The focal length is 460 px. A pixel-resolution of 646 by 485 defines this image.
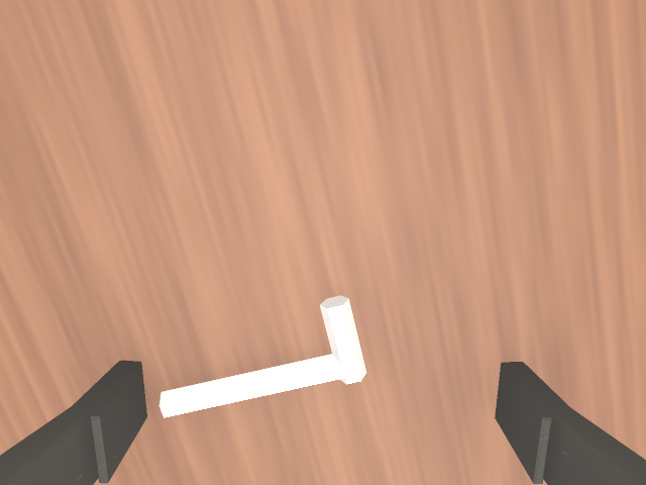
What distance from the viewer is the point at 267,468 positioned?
125mm

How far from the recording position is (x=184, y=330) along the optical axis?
0.114 m

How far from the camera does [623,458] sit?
0.080 metres

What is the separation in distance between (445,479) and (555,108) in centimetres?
9.9

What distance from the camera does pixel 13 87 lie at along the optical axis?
0.099m

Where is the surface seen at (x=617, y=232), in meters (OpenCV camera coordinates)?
(0.070, -0.002, 0.109)

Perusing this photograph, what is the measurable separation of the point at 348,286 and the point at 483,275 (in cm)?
3.3

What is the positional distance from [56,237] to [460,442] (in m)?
0.115

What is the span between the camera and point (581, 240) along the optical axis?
0.359 ft

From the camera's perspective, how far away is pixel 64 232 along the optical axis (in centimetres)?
10.7

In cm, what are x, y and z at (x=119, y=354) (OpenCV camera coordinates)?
(-5.1, 2.8, 11.5)

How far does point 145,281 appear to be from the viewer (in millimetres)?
111

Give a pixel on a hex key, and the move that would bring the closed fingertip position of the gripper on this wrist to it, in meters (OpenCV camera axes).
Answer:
(282, 375), offset (-0.010, -0.005, -0.005)

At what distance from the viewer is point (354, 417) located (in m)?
0.121
